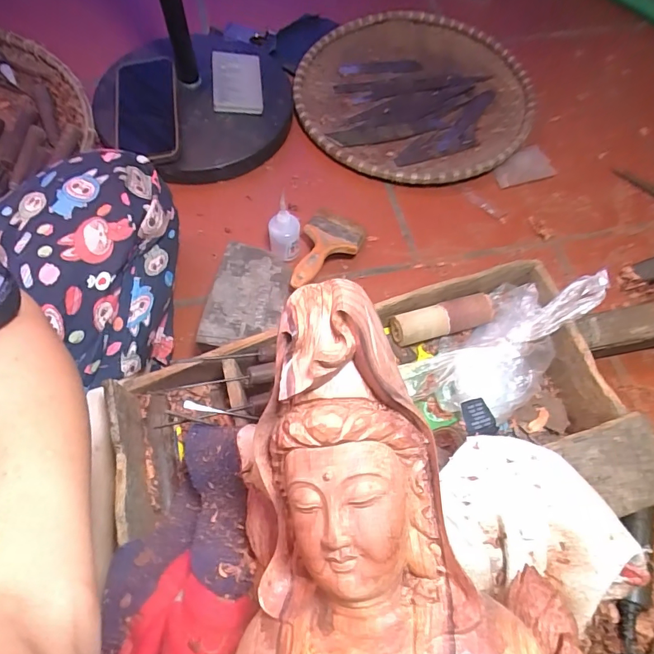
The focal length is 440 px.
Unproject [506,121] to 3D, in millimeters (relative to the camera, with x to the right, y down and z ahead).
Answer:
(251, -289, 624)

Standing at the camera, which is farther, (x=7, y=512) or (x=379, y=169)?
(x=379, y=169)

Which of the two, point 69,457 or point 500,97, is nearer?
point 69,457

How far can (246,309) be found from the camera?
0.433 meters

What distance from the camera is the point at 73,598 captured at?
162mm

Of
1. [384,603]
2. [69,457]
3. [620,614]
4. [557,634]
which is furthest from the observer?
[620,614]

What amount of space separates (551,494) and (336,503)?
19.7 cm

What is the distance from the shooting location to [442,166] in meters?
0.585

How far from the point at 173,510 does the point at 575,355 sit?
35.3 centimetres

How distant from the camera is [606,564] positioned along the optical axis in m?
0.271

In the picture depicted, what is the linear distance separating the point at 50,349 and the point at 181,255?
0.961ft

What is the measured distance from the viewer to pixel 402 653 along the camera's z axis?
0.157 metres

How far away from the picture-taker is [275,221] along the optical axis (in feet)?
1.599

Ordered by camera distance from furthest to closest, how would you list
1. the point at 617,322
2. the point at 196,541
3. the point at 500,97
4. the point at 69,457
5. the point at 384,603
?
the point at 500,97
the point at 617,322
the point at 196,541
the point at 69,457
the point at 384,603

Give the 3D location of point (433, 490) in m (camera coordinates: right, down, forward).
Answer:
(0.044, 0.068, 0.182)

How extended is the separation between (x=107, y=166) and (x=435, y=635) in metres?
0.417

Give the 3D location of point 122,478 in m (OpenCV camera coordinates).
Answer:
(-0.150, 0.111, 0.315)

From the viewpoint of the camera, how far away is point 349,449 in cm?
16.7

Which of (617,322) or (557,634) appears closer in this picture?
(557,634)

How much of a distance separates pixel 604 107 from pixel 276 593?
2.564 ft

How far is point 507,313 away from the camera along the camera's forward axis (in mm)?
405

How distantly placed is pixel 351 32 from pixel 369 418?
2.265 ft

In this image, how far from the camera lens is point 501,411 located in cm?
37.9
